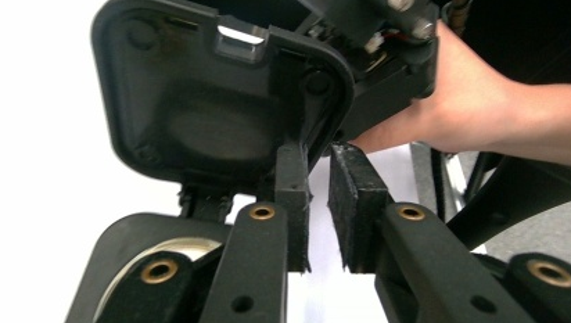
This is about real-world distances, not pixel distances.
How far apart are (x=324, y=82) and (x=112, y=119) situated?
0.07 meters

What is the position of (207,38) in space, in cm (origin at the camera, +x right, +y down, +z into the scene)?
(-1.8, -2.9, 7.0)

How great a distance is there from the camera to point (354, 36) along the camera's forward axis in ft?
0.39

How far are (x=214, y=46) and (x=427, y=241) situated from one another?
0.06 m

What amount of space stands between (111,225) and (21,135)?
0.15 meters

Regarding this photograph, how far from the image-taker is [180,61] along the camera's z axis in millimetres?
74

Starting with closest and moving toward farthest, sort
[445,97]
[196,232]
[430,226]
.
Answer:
[430,226] → [196,232] → [445,97]

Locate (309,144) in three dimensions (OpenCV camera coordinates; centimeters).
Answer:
(0.8, -0.5, 9.4)

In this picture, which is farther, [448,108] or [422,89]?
[448,108]

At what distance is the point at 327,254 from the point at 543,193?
265 mm

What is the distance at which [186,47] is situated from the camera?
0.07m

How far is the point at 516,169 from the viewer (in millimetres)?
325

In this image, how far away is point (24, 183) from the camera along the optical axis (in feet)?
0.62

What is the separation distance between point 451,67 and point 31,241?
254 millimetres

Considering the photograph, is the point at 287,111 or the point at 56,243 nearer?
the point at 287,111

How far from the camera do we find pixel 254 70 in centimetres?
7.6

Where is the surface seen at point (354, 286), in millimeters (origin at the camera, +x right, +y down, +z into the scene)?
(50, 92, 220)

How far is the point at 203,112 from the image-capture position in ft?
0.28

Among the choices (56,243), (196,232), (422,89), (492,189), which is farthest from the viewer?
(492,189)

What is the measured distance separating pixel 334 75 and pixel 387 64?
0.06 meters

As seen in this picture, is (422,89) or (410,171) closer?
(422,89)

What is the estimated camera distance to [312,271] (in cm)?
21.7

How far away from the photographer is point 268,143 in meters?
0.10
